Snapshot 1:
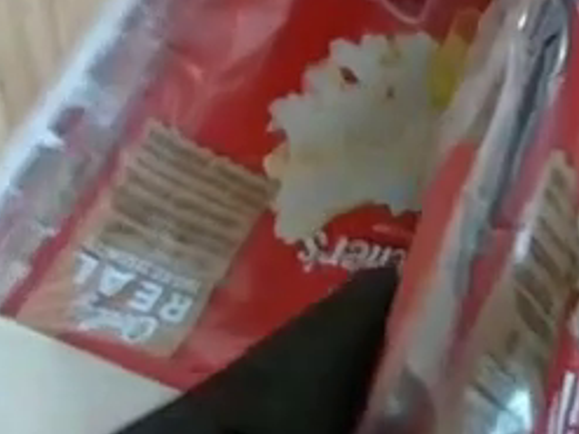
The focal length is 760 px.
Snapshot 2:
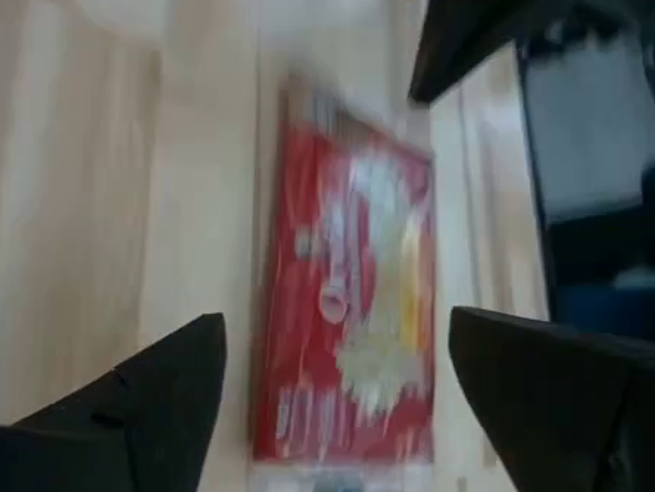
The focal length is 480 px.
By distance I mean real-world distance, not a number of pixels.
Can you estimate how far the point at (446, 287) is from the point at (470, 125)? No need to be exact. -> 14 centimeters
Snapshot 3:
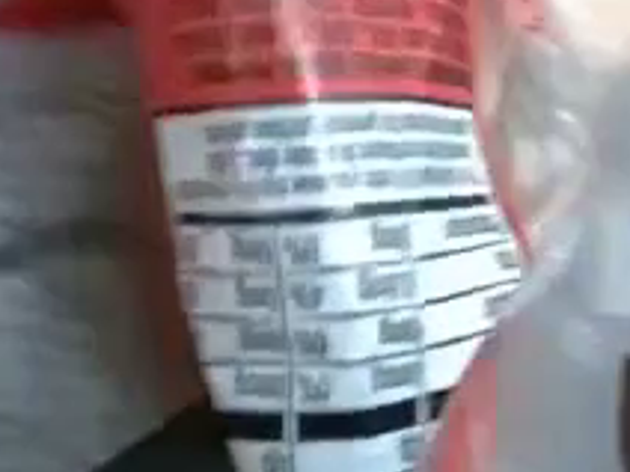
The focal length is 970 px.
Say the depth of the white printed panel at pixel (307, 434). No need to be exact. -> 8 centimeters
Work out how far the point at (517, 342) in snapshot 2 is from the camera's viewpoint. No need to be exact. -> 8 centimeters
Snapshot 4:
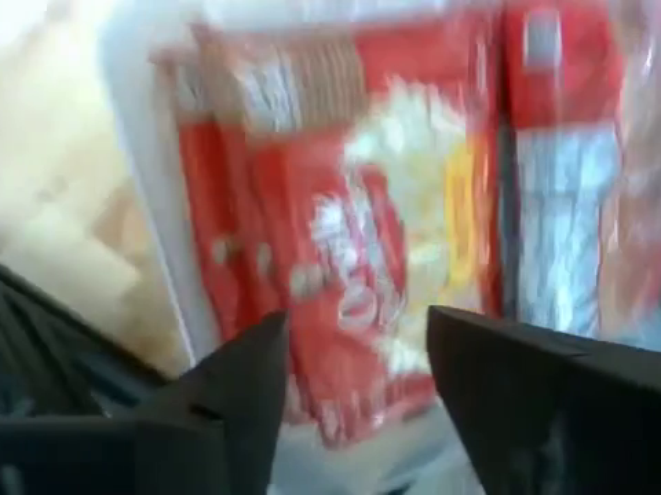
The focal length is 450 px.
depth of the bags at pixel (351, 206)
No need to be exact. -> 15 centimeters
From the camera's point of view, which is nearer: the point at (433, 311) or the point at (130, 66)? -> the point at (433, 311)
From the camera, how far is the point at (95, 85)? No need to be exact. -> 15 centimeters
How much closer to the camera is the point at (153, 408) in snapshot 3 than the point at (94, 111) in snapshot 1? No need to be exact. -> 4 centimeters
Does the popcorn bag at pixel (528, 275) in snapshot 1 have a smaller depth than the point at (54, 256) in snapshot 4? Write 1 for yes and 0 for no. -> 1
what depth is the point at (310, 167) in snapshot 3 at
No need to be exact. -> 9 centimeters
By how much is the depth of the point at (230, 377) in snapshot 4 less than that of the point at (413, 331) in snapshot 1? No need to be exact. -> 2 centimeters
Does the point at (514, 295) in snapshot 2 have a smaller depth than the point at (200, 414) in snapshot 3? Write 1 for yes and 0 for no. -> 0
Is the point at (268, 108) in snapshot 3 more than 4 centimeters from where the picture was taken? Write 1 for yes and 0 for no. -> 1
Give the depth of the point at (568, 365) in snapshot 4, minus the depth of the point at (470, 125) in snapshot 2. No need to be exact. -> -31 centimeters
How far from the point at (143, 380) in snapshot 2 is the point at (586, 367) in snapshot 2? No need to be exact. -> 7 centimeters
